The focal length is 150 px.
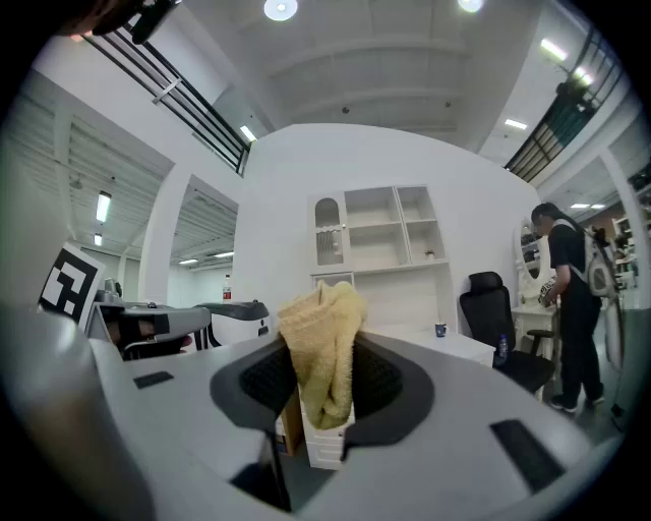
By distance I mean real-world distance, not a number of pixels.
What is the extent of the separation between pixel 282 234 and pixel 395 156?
1.468 m

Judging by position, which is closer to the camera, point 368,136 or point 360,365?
point 360,365

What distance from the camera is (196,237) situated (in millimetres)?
3151

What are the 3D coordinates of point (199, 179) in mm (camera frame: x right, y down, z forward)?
(-1436, -890, 1340)

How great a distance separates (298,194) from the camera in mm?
1567

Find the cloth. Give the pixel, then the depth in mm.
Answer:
[326,341], 85 mm

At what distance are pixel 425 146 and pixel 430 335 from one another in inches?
75.75

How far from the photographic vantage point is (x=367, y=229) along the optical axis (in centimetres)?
113.2

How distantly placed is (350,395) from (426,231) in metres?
1.370

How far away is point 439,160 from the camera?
1.266m

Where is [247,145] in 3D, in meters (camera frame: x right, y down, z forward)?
(-1.420, -2.041, 2.229)

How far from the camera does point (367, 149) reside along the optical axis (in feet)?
4.894

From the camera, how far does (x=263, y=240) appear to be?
5.174 ft

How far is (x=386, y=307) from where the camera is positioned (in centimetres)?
115.7

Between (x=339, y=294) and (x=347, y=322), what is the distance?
19 millimetres

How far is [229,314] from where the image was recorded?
0.918 m

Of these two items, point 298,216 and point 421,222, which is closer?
point 421,222

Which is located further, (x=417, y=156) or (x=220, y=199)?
(x=220, y=199)
